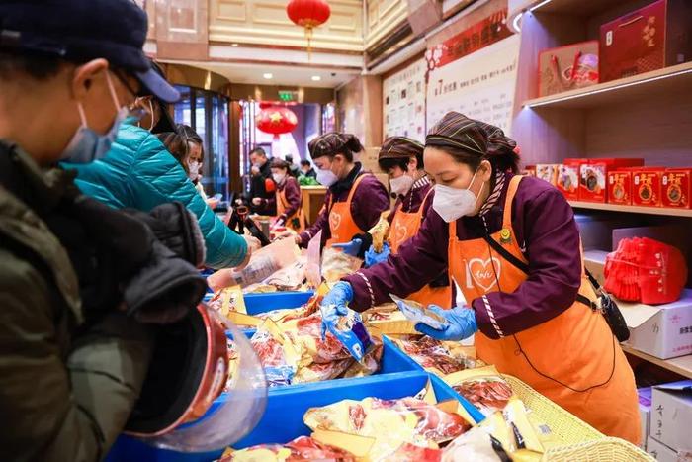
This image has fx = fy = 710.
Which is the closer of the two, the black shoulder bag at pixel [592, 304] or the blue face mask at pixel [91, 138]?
the blue face mask
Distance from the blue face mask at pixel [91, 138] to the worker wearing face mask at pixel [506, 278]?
4.5 ft
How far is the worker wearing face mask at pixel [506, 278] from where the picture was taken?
7.3 ft
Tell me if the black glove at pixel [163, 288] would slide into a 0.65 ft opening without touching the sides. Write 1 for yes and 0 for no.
1
